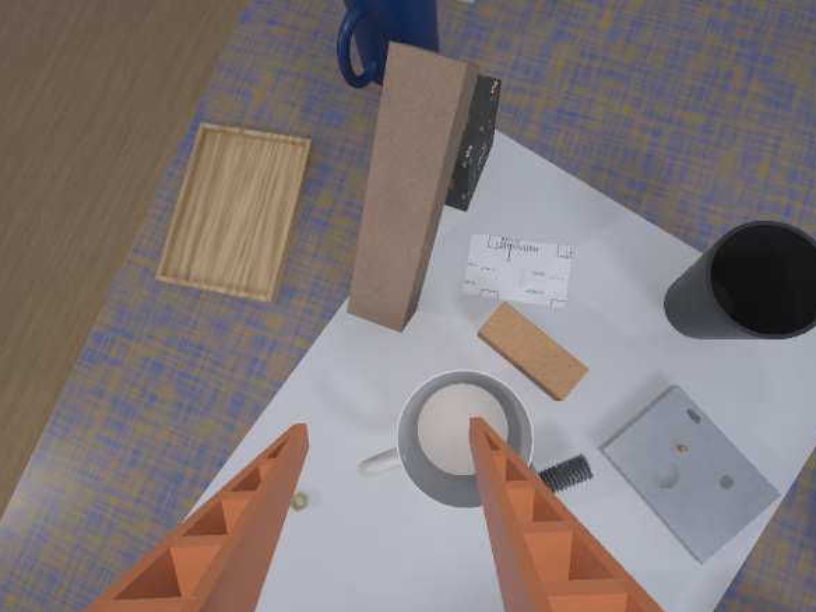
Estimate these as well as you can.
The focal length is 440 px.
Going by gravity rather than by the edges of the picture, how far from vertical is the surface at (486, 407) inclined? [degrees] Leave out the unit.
90

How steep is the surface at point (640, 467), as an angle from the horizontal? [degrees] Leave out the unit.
0

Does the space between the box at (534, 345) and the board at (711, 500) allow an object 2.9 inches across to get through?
Nope.

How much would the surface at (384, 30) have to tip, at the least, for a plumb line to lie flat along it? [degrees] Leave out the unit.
0

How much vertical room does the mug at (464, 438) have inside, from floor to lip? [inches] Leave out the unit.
3.4

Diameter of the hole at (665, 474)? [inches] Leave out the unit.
0.8

